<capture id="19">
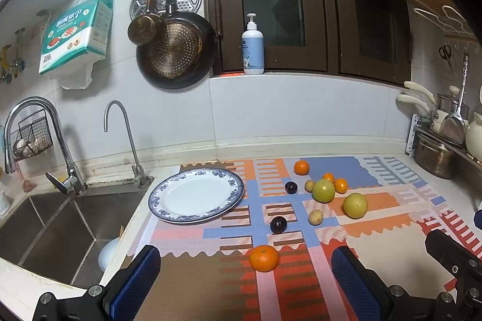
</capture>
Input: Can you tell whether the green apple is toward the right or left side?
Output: Right
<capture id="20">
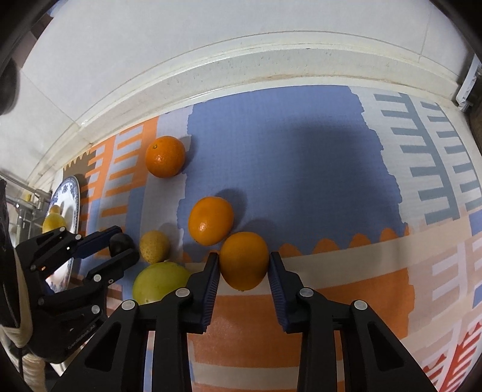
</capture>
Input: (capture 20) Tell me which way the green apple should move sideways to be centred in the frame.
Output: Right
